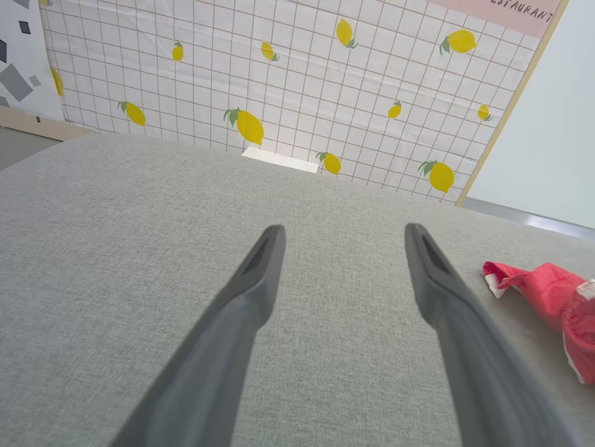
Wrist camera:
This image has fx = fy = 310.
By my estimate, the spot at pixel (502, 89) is 70 centimetres from the camera.
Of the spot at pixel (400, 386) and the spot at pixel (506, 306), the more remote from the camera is the spot at pixel (506, 306).
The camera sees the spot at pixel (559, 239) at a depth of 38 centimetres.
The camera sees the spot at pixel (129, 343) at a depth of 18 centimetres.
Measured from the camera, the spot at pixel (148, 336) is 19 centimetres away.
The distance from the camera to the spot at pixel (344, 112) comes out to 81 centimetres.
